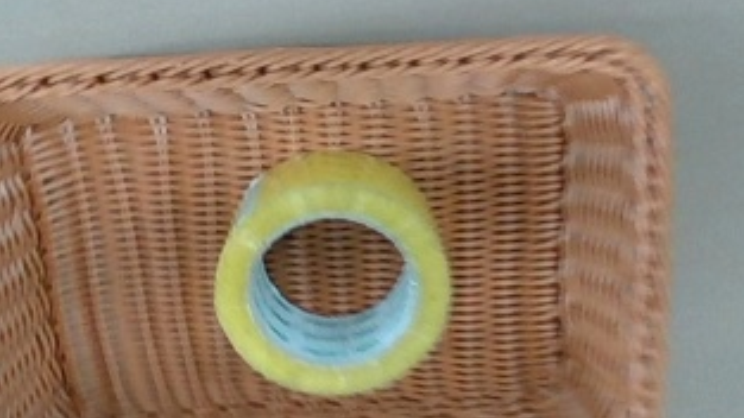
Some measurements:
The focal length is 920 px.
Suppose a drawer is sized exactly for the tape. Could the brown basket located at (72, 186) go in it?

no

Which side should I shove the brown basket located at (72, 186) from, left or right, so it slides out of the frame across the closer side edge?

right

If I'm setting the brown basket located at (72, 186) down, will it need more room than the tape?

yes

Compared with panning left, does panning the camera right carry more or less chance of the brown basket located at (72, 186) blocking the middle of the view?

less

